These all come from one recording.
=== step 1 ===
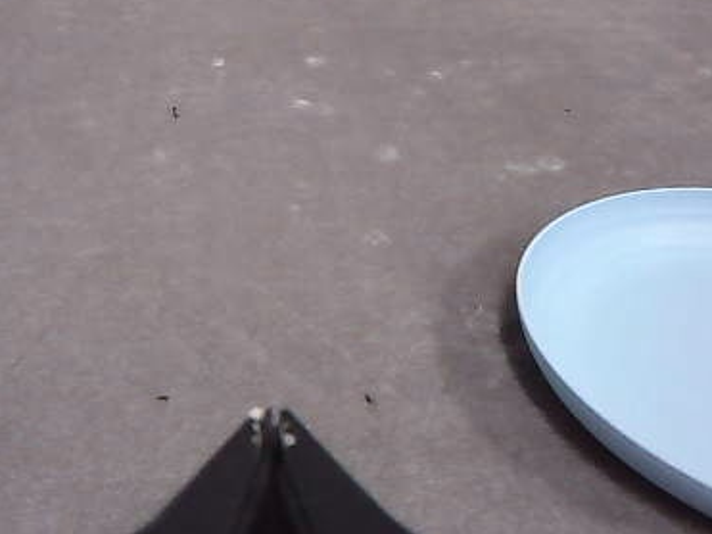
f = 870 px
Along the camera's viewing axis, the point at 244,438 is 11.8 centimeters out.
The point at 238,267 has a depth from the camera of 37.7 centimeters.
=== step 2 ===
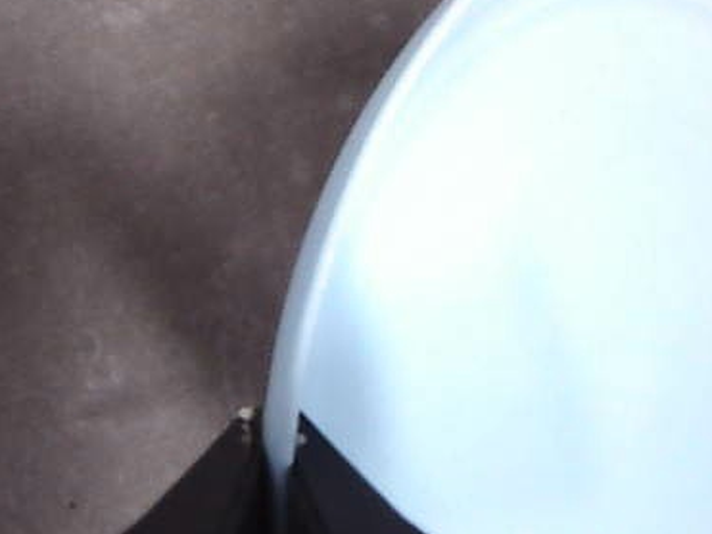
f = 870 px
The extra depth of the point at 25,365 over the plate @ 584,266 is 12.5 centimeters.
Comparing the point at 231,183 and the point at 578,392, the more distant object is the point at 231,183.
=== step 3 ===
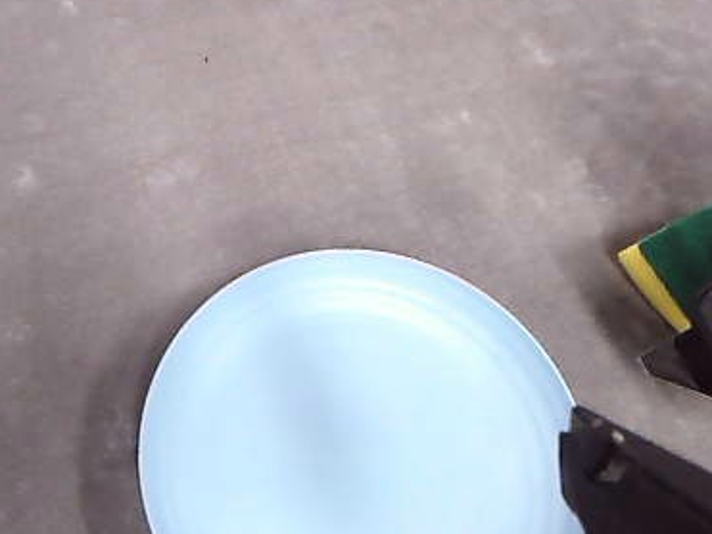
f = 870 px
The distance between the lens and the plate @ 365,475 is 40.6 centimeters.
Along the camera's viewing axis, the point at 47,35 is 50.7 centimeters out.
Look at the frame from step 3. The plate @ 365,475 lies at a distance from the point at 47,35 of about 31.8 centimeters.
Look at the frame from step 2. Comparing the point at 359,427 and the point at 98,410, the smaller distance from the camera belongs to the point at 359,427.
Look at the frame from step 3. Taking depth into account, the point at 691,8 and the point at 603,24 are 7.0 centimeters apart.
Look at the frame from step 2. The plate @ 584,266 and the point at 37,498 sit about 20.6 centimeters from each other.
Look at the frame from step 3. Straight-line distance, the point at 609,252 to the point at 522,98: 11.4 centimeters.
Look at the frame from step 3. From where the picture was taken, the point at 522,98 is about 55.4 centimeters away.
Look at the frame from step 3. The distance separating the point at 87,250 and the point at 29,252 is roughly 2.9 centimeters.
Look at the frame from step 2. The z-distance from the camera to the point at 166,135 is 34.0 centimeters.
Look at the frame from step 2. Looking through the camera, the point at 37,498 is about 28.9 centimeters away.
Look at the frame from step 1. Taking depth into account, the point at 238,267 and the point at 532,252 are 12.3 centimeters apart.
